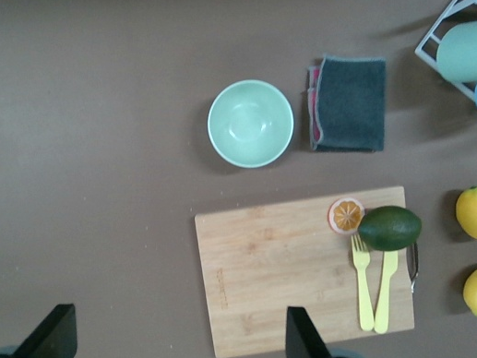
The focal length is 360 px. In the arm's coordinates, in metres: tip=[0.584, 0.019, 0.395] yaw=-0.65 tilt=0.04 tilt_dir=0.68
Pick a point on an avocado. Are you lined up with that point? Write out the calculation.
Avocado: pixel (388, 227)
Spot straight below the gripper: (196, 203)
Offset right in the image ~ 0.271 m
Offset up in the image ~ -0.029 m
Image right, in the arm's axes = (cos(yaw), sin(yaw)) = (cos(-0.65), sin(-0.65)) = (0.796, -0.605)
Image up, in the arm's axes = (-sin(yaw), cos(yaw)) = (0.605, 0.796)
Move = offset right * image right + offset up * image up = 0.271 * (0.796, -0.605) + (-0.029) * (0.605, 0.796) = (0.198, -0.187) m
New position = tip + move = (0.584, 0.019) + (0.198, -0.187) = (0.782, -0.168) m
Distance to move = sqrt(0.198**2 + (-0.187)**2) = 0.272 m
Lined up (within 0.02 m)? 0.272 >= 0.02, so no
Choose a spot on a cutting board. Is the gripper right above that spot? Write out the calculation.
Cutting board: pixel (270, 257)
Spot straight below the gripper: (196, 203)
Offset right in the image ~ 0.115 m
Offset up in the image ~ -0.086 m
Image right, in the arm's axes = (cos(yaw), sin(yaw)) = (cos(-0.65), sin(-0.65)) = (0.796, -0.605)
Image up, in the arm's axes = (-sin(yaw), cos(yaw)) = (0.605, 0.796)
Move = offset right * image right + offset up * image up = 0.115 * (0.796, -0.605) + (-0.086) * (0.605, 0.796) = (0.040, -0.138) m
New position = tip + move = (0.584, 0.019) + (0.040, -0.138) = (0.624, -0.119) m
Distance to move = sqrt(0.040**2 + (-0.138)**2) = 0.144 m
Lined up (within 0.02 m)? 0.144 >= 0.02, so no
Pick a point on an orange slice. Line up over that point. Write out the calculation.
Orange slice: pixel (346, 211)
Spot straight below the gripper: (196, 203)
Offset right in the image ~ 0.231 m
Offset up in the image ~ -0.014 m
Image right, in the arm's axes = (cos(yaw), sin(yaw)) = (cos(-0.65), sin(-0.65)) = (0.796, -0.605)
Image up, in the arm's axes = (-sin(yaw), cos(yaw)) = (0.605, 0.796)
Move = offset right * image right + offset up * image up = 0.231 * (0.796, -0.605) + (-0.014) * (0.605, 0.796) = (0.175, -0.151) m
New position = tip + move = (0.584, 0.019) + (0.175, -0.151) = (0.759, -0.132) m
Distance to move = sqrt(0.175**2 + (-0.151)**2) = 0.231 m
Lined up before moving (within 0.02 m)? 0.231 >= 0.02, so no
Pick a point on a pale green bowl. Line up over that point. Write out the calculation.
Pale green bowl: pixel (249, 118)
Spot straight below the gripper: (196, 203)
Offset right in the image ~ 0.080 m
Offset up in the image ~ 0.129 m
Image right, in the arm's axes = (cos(yaw), sin(yaw)) = (cos(-0.65), sin(-0.65)) = (0.796, -0.605)
Image up, in the arm's axes = (-sin(yaw), cos(yaw)) = (0.605, 0.796)
Move = offset right * image right + offset up * image up = 0.080 * (0.796, -0.605) + 0.129 * (0.605, 0.796) = (0.142, 0.054) m
New position = tip + move = (0.584, 0.019) + (0.142, 0.054) = (0.726, 0.073) m
Distance to move = sqrt(0.142**2 + 0.054**2) = 0.152 m
Lined up before moving (within 0.02 m)? 0.152 >= 0.02, so no
